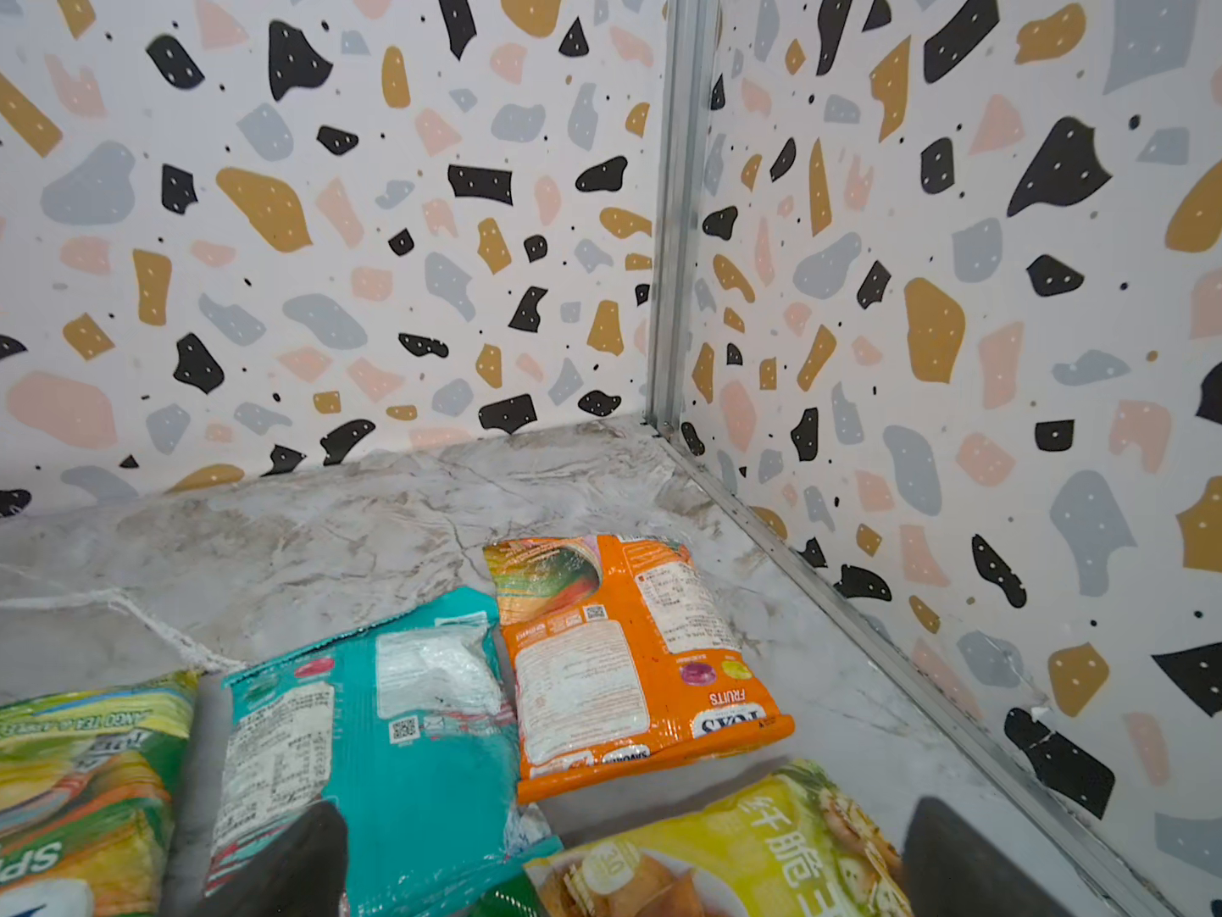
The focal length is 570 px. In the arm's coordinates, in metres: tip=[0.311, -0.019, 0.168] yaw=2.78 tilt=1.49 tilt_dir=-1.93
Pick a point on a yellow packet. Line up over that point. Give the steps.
Yellow packet: at (750, 890)
Where the gripper would land: below the image
Error right in the image ~ 0.041 m
Error up in the image ~ 0.042 m
Image right, in the arm's axes = (cos(yaw), sin(yaw)) = (cos(2.78), sin(2.78)) = (-0.935, 0.354)
Image up, in the arm's axes = (-sin(yaw), cos(yaw)) = (-0.354, -0.935)
Move = error right * image right + error up * image up = 0.041 * (-0.935, 0.354) + 0.042 * (-0.354, -0.935) = (-0.053, -0.025) m
Target = tip + move = (0.311, -0.019) + (-0.053, -0.025) = (0.258, -0.044) m
Distance to move = sqrt((-0.053)**2 + (-0.025)**2) = 0.059 m
Lined up before the move (within 0.02 m)? 0.059 >= 0.02, so no
